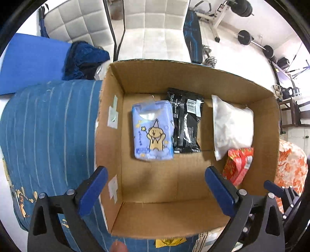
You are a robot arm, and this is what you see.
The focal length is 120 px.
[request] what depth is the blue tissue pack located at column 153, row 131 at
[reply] The blue tissue pack located at column 153, row 131 sits about 7.6 in away.
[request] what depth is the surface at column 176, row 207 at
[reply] The surface at column 176, row 207 sits about 8.1 in away.
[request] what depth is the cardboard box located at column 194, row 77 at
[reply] The cardboard box located at column 194, row 77 sits about 6.7 in away.
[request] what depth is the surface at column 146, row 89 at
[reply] The surface at column 146, row 89 sits about 8.5 in away.
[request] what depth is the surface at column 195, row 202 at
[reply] The surface at column 195, row 202 sits about 8.8 in away.
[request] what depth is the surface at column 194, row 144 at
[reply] The surface at column 194, row 144 sits about 8.5 in away.
